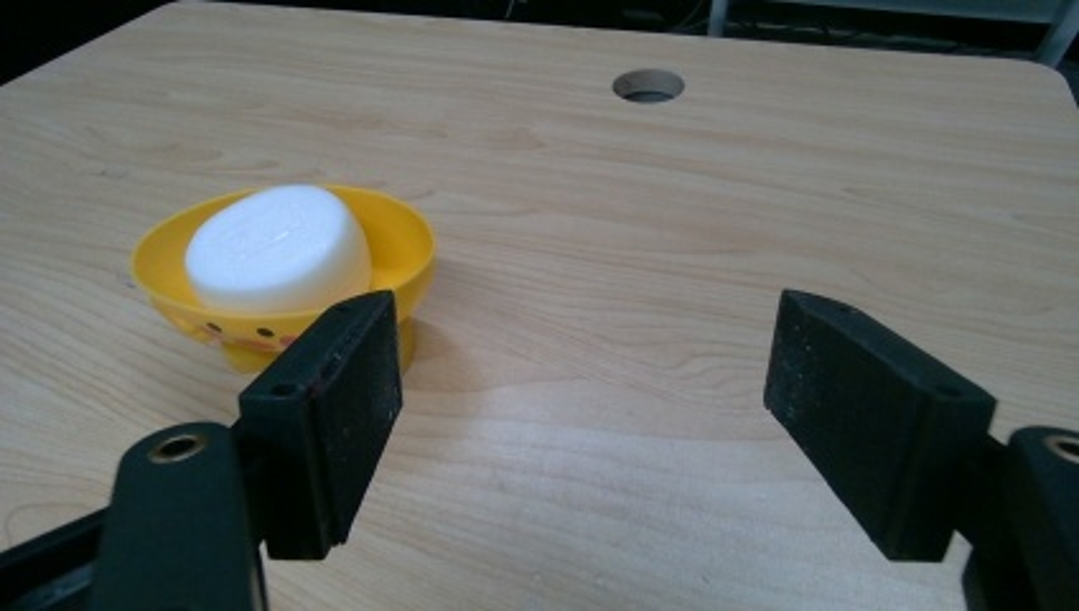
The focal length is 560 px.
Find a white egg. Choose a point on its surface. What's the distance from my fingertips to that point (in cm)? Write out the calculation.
Where the fingertips would meet: at (582, 337), depth ≈ 11.2 cm
White egg: at (278, 253), depth ≈ 20.3 cm
Ahead = object depth - fingertip depth = 20.3 - 11.2 = 9.1 cm
Right of the fingertips ≈ -10.4 cm
Down from the fingertips ≈ -2.6 cm
Total distance = sqrt(ahead^2 + right^2 + down^2) = sqrt(9.1^2 + (-10.4)^2 + (-2.6)^2) = 14.1 cm
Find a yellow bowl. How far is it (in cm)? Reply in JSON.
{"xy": [253, 337], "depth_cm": 20.0}
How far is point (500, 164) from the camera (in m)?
0.34
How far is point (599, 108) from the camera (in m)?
0.37
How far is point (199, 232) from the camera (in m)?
0.21
